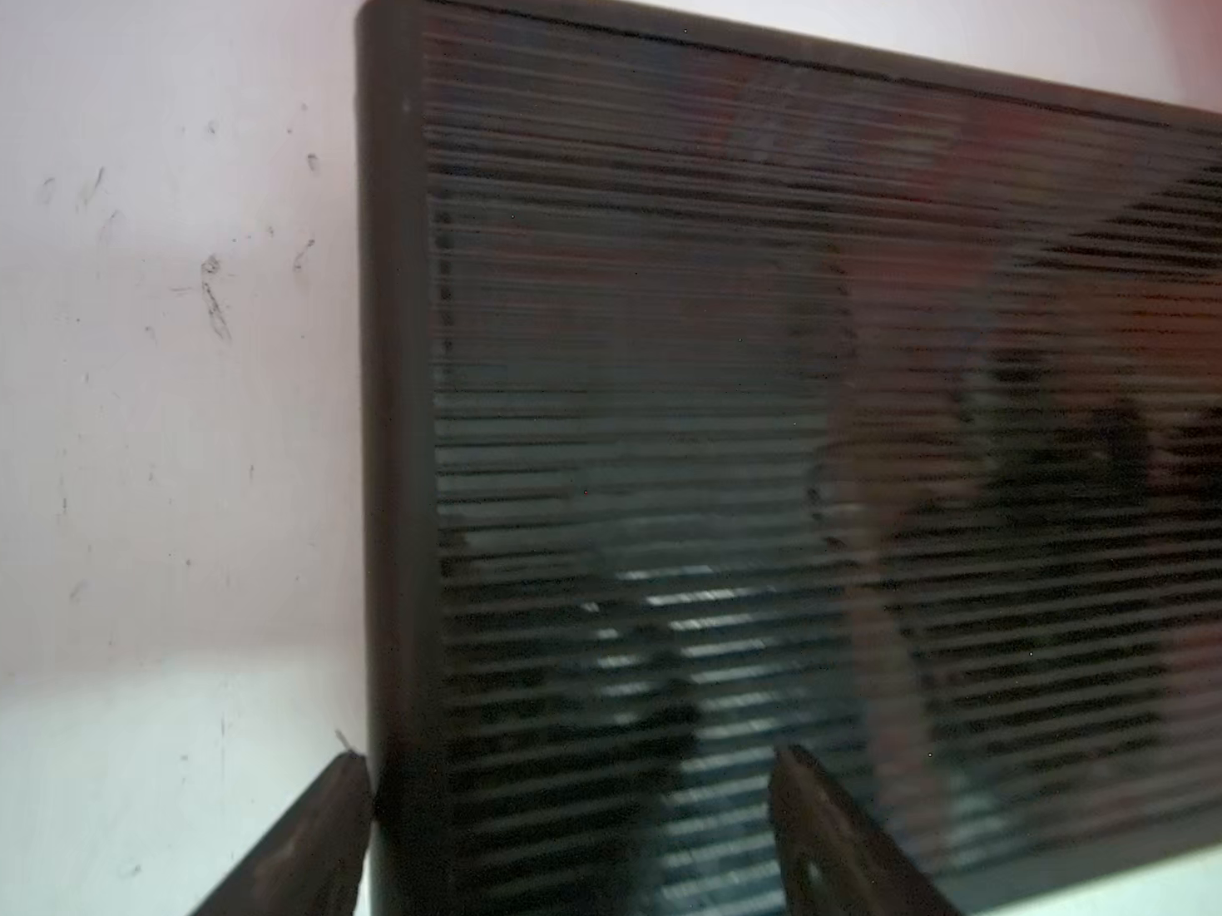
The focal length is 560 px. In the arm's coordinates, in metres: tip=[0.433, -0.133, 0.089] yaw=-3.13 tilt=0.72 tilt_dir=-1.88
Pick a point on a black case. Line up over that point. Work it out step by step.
Black case: at (799, 411)
Going straight down, the gripper lands at: (553, 776)
Offset right in the picture ≈ 0.056 m
Offset up in the picture ≈ 0.067 m
Picture right, in the arm's axes = (cos(yaw), sin(yaw)) = (cos(-3.13), sin(-3.13)) = (-1.000, -0.012)
Picture up, in the arm's axes = (-sin(yaw), cos(yaw)) = (0.012, -1.000)
Move = offset right · picture right + offset up · picture up = 0.056 · (-1.000, -0.012) + 0.067 · (0.012, -1.000) = (-0.055, -0.068) m
Goal = tip + move = (0.433, -0.133) + (-0.055, -0.068) = (0.378, -0.201) m
Length of the move = √((-0.055)² + (-0.068)²) = 0.087 m
Lined up already (within 0.02 m)? 0.087 ≥ 0.02, so no
